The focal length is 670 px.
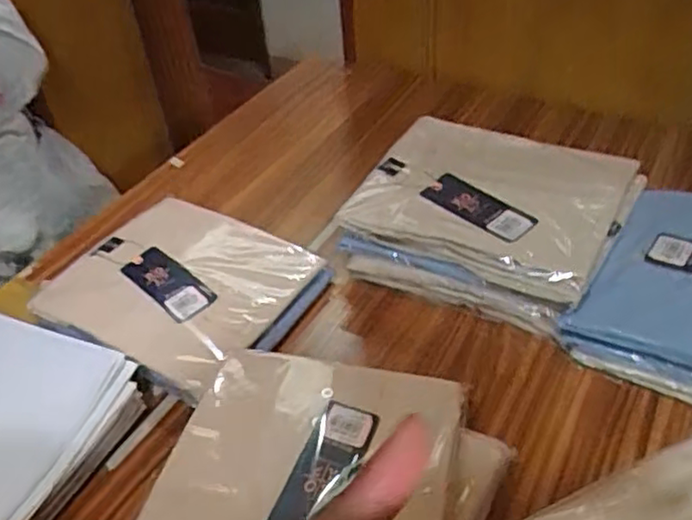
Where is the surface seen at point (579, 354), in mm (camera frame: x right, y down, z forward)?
(220, 89, 631)

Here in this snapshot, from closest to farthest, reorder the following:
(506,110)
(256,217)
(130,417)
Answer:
(130,417), (256,217), (506,110)

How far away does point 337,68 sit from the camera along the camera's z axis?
112.5 cm

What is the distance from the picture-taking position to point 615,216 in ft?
2.17

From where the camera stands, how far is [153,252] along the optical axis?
28.55 inches

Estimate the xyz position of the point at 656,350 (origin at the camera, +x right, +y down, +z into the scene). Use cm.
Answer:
(26.6, 7.8, 57.3)

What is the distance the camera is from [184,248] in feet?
2.35

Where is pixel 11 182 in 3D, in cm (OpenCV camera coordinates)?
(-68.3, -15.9, 136.7)

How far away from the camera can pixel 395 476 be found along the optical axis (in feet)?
0.77

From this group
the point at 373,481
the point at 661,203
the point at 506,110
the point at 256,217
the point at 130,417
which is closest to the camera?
the point at 373,481

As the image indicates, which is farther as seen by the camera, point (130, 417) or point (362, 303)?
point (362, 303)

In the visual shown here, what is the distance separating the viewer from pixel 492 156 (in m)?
0.73

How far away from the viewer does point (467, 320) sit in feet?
2.24

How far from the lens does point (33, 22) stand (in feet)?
4.48

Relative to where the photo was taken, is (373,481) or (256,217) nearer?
(373,481)

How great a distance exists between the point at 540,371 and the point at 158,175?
55.6 cm

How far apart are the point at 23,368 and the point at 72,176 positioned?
856mm

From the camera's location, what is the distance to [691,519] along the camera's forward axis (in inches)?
8.54

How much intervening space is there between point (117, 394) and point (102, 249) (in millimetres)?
209

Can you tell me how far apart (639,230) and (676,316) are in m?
0.10

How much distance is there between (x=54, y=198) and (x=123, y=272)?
0.78 m

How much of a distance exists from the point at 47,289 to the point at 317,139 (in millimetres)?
412

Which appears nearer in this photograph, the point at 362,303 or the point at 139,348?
the point at 139,348
